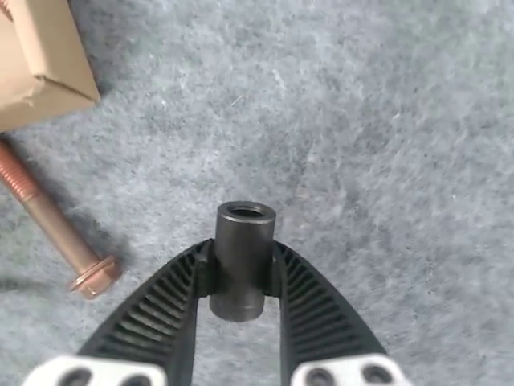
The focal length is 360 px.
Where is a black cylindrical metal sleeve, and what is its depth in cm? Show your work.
Pixel: (244, 228)
Edge pixels: (238, 322), (249, 202)
Size in pixels = √((249 − 238)² + (322 − 202)²) = 121 px
Actual size ≈ 4.1 cm
Depth = focal length × actual size ÷ size in pixels = 360 × 4.1 ÷ 121 = 12.2 cm
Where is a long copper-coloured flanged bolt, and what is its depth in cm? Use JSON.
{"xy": [47, 228], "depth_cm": 14.5}
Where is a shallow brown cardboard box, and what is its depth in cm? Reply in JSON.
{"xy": [39, 72], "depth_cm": 10.8}
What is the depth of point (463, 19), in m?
0.14
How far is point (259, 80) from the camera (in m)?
0.15
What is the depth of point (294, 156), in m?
0.15
